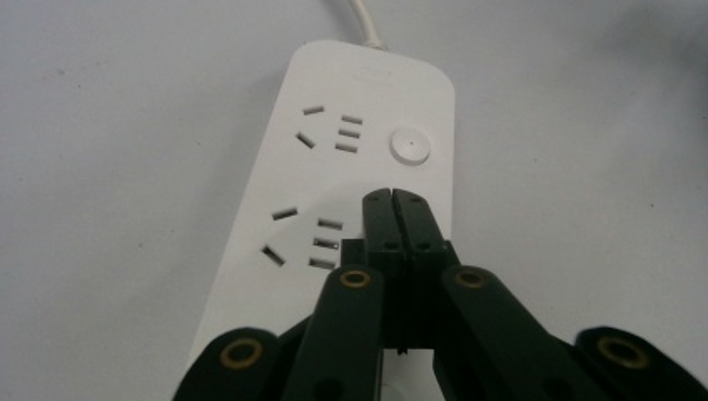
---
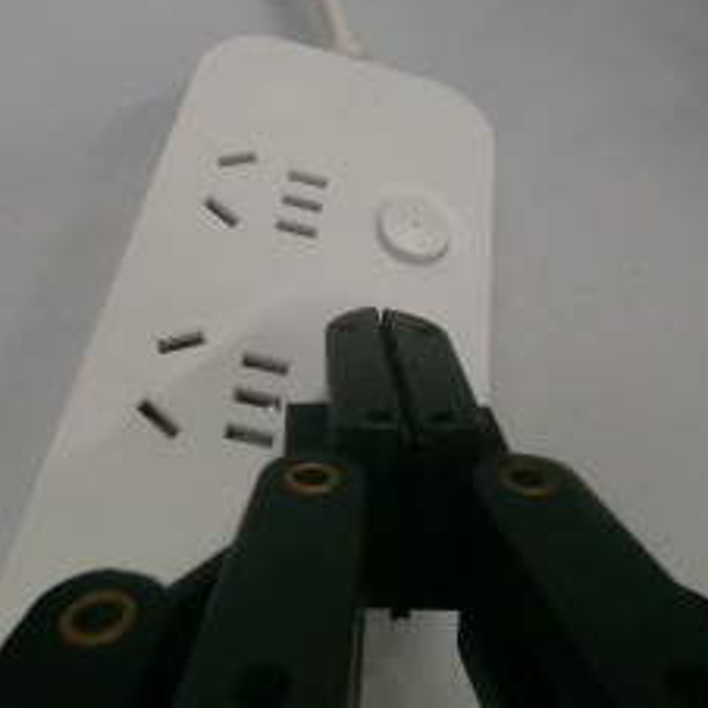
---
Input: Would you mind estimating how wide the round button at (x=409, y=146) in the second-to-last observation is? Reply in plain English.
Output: It's about 0.014 m across.
